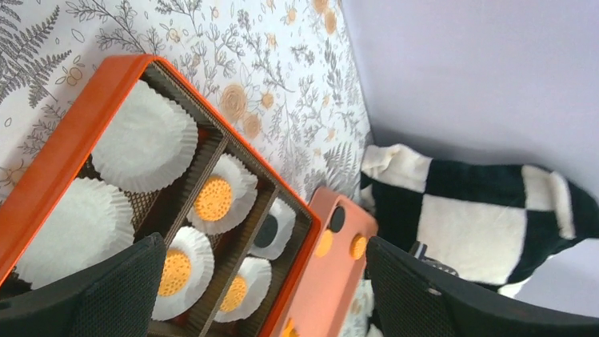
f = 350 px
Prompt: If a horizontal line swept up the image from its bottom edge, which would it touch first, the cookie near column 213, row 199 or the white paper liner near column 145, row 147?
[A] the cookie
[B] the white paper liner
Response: A

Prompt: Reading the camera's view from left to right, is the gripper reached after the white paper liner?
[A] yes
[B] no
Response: A

